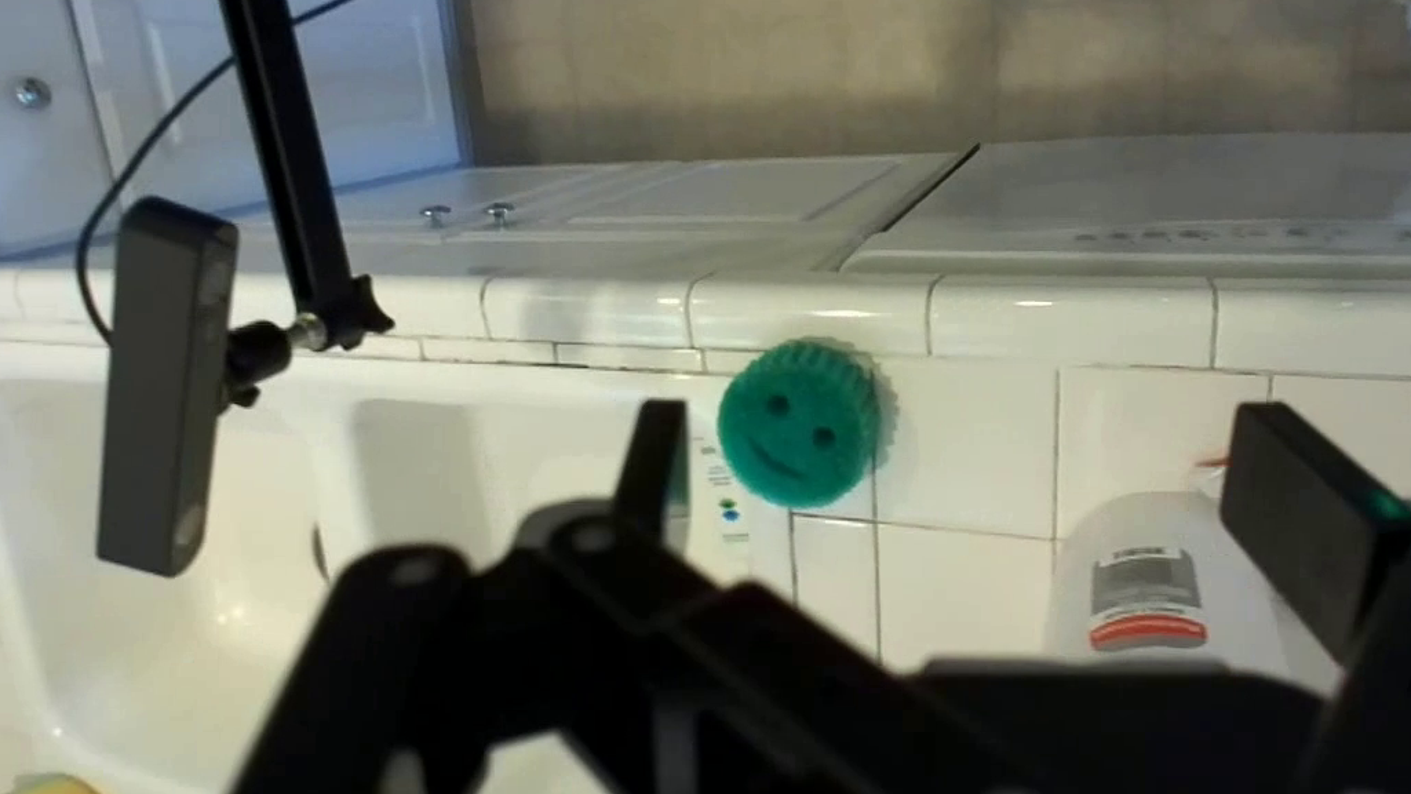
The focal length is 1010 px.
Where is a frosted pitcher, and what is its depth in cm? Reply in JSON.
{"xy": [1171, 600], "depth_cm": 47.6}
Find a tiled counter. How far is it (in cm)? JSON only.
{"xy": [963, 447], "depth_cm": 62.5}
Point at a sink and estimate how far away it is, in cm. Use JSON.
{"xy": [137, 643], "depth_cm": 114.8}
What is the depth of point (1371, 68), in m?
1.315
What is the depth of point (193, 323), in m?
0.419
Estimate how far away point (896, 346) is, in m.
0.625
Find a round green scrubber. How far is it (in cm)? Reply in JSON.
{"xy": [797, 425], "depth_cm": 61.3}
